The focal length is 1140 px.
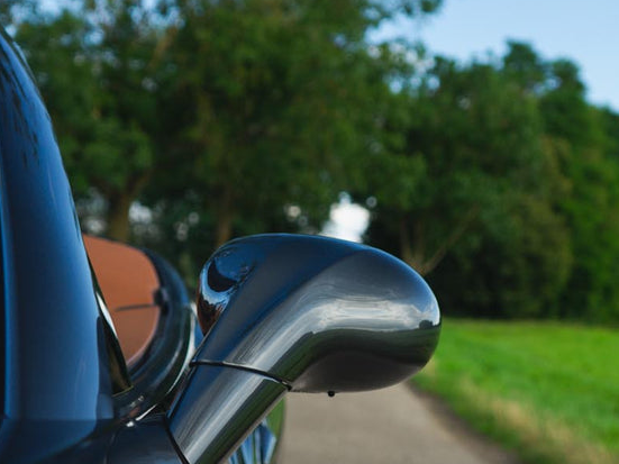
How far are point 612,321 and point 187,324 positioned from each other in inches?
2997

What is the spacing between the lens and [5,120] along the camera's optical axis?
137 centimetres

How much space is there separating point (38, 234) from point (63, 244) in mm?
41

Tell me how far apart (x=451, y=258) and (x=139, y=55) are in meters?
39.5

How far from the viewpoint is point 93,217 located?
27552 millimetres

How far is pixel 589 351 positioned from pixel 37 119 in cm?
3774

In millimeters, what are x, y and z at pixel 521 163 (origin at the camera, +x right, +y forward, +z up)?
(9773, 52555, 3123)

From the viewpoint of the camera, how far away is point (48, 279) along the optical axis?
123 cm

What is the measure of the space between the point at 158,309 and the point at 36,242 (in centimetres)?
122

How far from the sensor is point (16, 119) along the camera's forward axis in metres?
1.39

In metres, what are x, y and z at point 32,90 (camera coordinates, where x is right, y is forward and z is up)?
(-0.37, 1.52, 0.19)

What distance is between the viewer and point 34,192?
1299 millimetres

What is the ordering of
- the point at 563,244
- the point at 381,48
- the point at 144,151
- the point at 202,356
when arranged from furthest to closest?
the point at 563,244 → the point at 381,48 → the point at 144,151 → the point at 202,356

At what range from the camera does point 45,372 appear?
3.84 feet

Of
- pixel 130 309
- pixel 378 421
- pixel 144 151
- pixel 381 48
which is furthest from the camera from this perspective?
pixel 381 48

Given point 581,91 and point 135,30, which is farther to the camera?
point 581,91

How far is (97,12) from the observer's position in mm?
21625

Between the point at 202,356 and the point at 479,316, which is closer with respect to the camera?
the point at 202,356

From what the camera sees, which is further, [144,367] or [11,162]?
[144,367]

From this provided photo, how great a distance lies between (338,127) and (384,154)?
726 centimetres

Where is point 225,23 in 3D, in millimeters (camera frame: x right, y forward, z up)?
(-1615, 22144, 3990)

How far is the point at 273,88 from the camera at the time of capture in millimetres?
24313

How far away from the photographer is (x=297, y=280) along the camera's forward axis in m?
1.19
